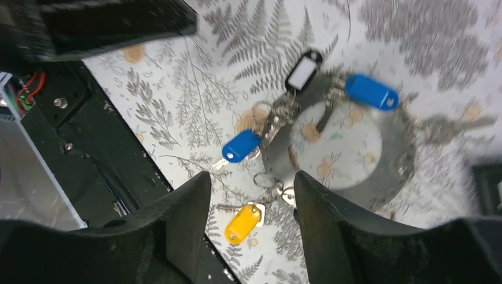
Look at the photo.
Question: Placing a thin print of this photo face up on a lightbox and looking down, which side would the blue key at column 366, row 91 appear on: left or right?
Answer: right

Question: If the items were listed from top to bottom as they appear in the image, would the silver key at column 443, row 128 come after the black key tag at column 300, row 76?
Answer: yes

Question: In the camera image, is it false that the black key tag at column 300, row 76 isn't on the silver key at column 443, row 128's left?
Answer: yes

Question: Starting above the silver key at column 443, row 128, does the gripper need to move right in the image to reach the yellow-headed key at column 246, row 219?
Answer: no

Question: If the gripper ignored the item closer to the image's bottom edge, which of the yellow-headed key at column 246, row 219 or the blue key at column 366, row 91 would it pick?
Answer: the blue key

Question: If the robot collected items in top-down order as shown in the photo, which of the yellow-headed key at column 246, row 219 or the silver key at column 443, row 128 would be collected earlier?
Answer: the silver key

